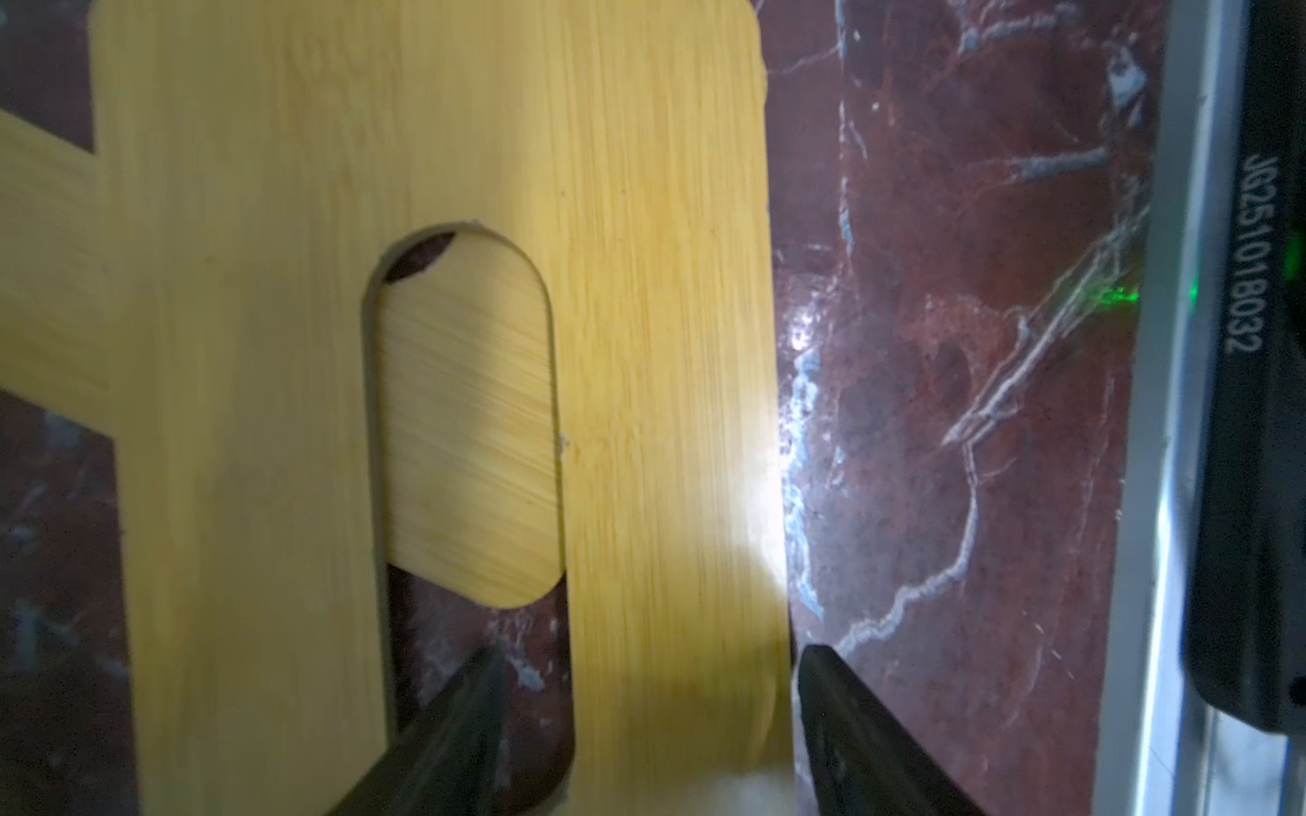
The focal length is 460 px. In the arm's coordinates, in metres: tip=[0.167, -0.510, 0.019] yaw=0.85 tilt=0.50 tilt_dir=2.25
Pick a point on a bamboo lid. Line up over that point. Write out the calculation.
Bamboo lid: pixel (671, 282)
Going straight down, the gripper lands at: (652, 663)
Error right in the image ≈ 0.004 m
Error up in the image ≈ 0.076 m
Image right, in the arm's axes = (cos(yaw), sin(yaw)) = (cos(0.85), sin(0.85)) = (0.660, 0.751)
Image up, in the arm's axes = (-sin(yaw), cos(yaw)) = (-0.751, 0.660)
Move = error right * image right + error up * image up = 0.004 * (0.660, 0.751) + 0.076 * (-0.751, 0.660) = (-0.054, 0.053) m
Target = tip + move = (0.167, -0.510) + (-0.054, 0.053) = (0.113, -0.457) m
Length of the move = sqrt((-0.054)^2 + 0.053^2) = 0.076 m
Lined up before moving (within 0.02 m)? 0.076 >= 0.02, so no
